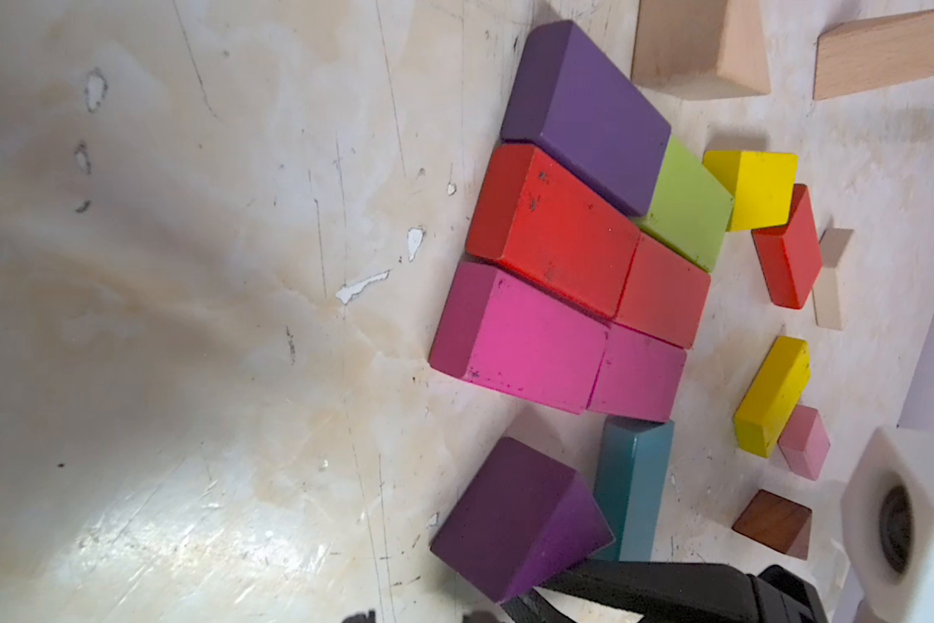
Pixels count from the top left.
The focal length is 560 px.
In reality, the purple triangle block seen at 525,525 is 0.038m wide.
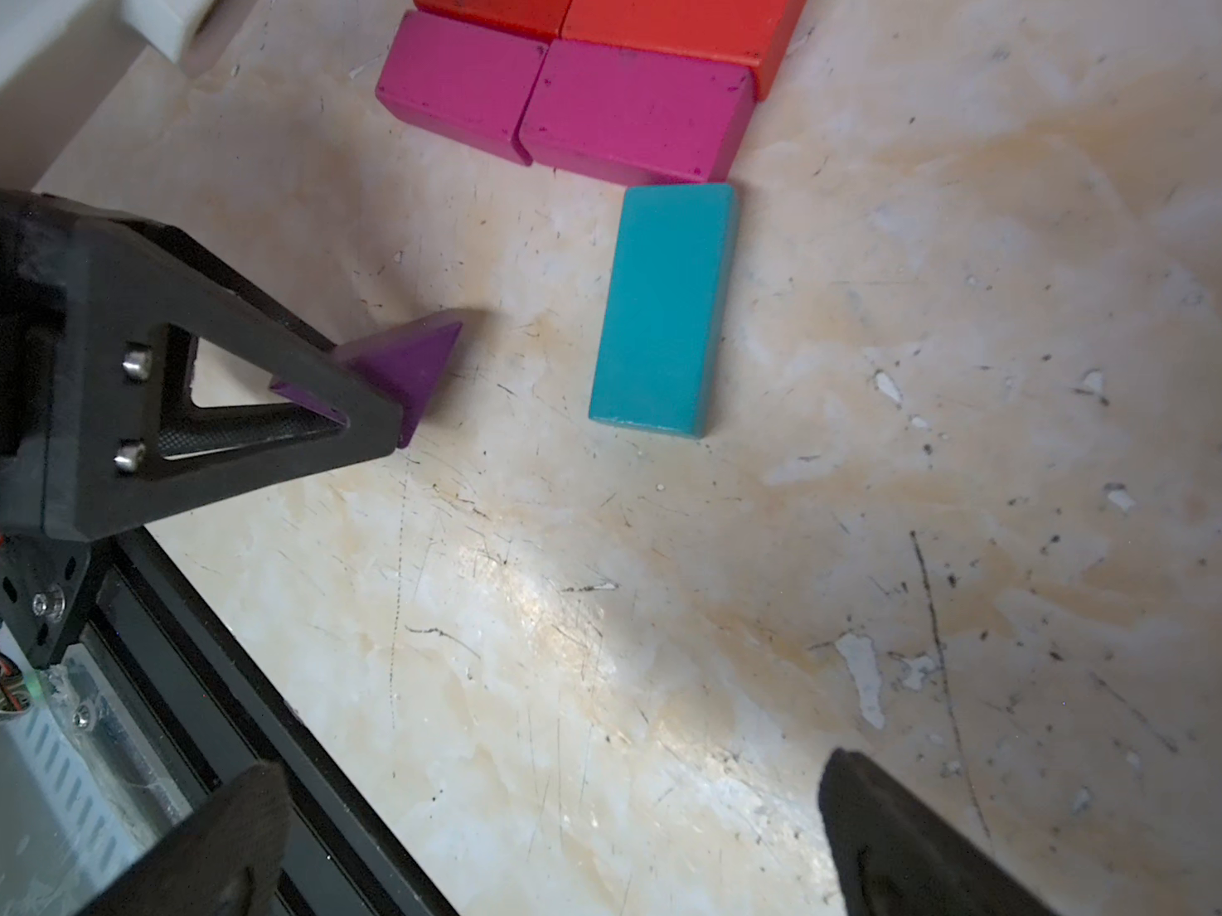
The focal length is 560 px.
In reality, the teal block seen at 679,222 is 0.030m wide.
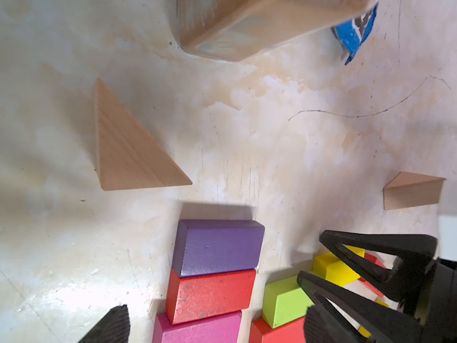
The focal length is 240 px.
In reality, the purple block seen at 217,246 is 0.033m wide.
